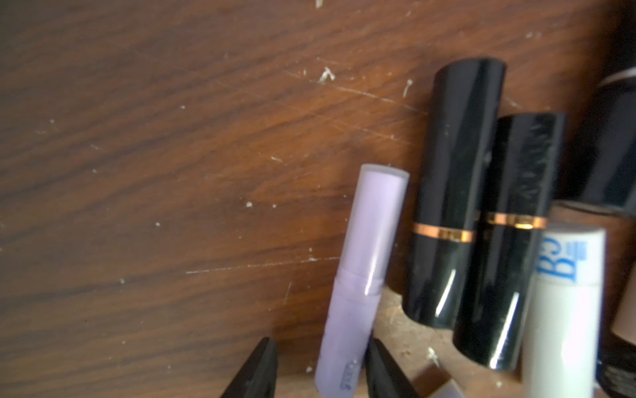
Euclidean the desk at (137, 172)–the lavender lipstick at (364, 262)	9.6 cm.
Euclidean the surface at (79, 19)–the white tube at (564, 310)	20.0 cm.
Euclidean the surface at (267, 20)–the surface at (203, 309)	11.1 cm.
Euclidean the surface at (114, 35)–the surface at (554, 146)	15.5 cm.
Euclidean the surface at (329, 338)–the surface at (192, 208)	7.3 cm.
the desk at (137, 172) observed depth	9.1 cm.
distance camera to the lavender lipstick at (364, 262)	7.6 cm.
